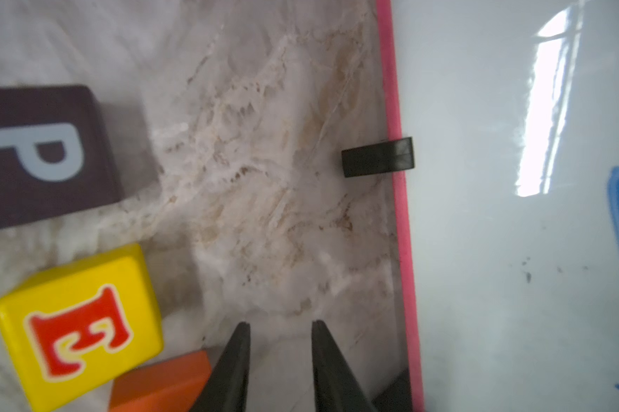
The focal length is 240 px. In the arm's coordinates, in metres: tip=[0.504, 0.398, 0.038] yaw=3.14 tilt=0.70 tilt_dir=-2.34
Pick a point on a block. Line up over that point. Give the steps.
Block: pixel (32, 159)
Going straight down, the gripper lands at: (268, 320)
Offset right in the picture ≈ -0.074 m
Offset up in the picture ≈ 0.059 m
Picture right, in the arm's axes = (cos(yaw), sin(yaw)) = (cos(3.14), sin(3.14)) = (-1.000, 0.002)
Picture up, in the arm's axes = (-sin(yaw), cos(yaw)) = (-0.002, -1.000)
Move = offset right × picture right + offset up × picture up = -0.074 × (-1.000, 0.002) + 0.059 × (-0.002, -1.000) = (0.074, -0.059) m
Target = tip + move = (0.504, 0.398) + (0.074, -0.059) = (0.578, 0.339) m
Length of the move = √(0.074² + (-0.059)²) = 0.095 m
Lined up already (within 0.02 m)? 0.095 ≥ 0.02, so no
